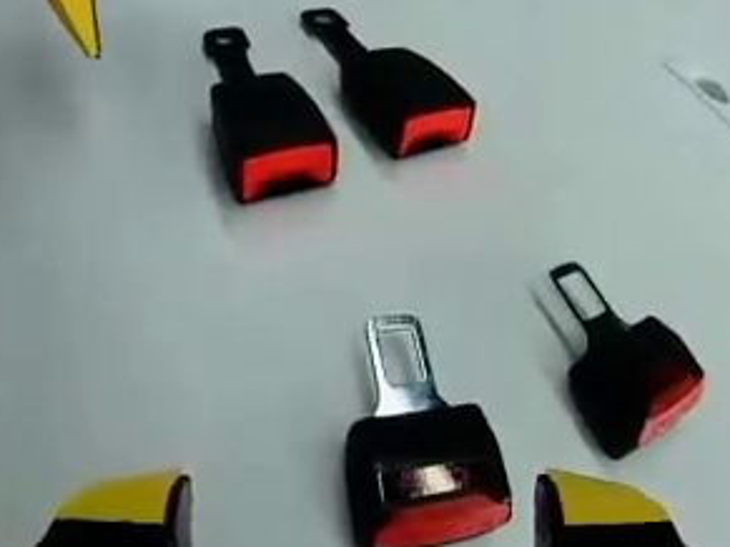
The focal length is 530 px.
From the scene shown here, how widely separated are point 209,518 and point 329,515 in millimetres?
43

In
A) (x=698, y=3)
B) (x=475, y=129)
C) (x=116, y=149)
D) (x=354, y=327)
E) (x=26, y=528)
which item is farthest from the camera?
(x=698, y=3)

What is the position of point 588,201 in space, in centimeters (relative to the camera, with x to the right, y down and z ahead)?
(13.2, -4.1, 29.3)

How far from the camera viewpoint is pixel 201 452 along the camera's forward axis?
0.18 meters

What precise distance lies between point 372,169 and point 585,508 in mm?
219

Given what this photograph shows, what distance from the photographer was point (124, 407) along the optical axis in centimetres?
18.4

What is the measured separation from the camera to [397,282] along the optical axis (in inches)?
9.40

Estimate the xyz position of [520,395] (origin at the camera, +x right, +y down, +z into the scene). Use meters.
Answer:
(0.066, 0.051, 0.215)

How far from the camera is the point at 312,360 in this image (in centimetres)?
21.0

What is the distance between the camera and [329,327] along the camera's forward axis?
0.22 m

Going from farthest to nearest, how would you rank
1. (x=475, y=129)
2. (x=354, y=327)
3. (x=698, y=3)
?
(x=698, y=3) → (x=475, y=129) → (x=354, y=327)

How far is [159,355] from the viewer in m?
0.20

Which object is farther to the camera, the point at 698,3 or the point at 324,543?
the point at 698,3

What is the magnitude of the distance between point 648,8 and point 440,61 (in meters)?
0.37

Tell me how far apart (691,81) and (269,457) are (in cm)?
49.8

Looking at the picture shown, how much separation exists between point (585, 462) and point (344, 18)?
334 millimetres

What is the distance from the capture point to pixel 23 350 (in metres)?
0.19

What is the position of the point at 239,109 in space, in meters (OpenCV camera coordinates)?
(-0.060, -0.079, 0.243)

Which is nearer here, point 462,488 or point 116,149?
point 462,488

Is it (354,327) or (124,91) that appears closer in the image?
(354,327)

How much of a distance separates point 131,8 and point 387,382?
1.130 ft

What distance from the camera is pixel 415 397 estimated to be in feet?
0.65

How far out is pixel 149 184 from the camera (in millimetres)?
250
